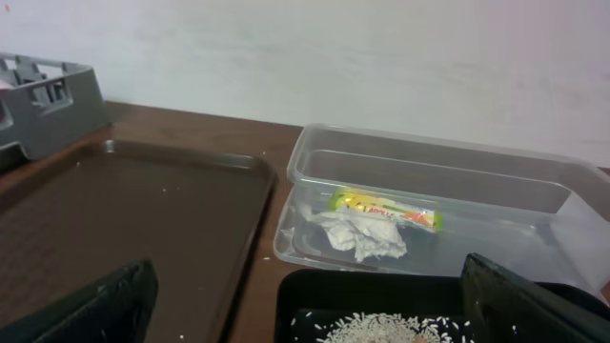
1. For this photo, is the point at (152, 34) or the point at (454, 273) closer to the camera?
The point at (454, 273).
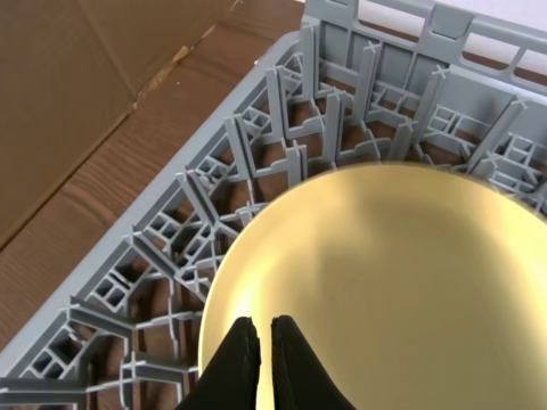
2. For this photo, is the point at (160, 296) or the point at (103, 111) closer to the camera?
The point at (160, 296).
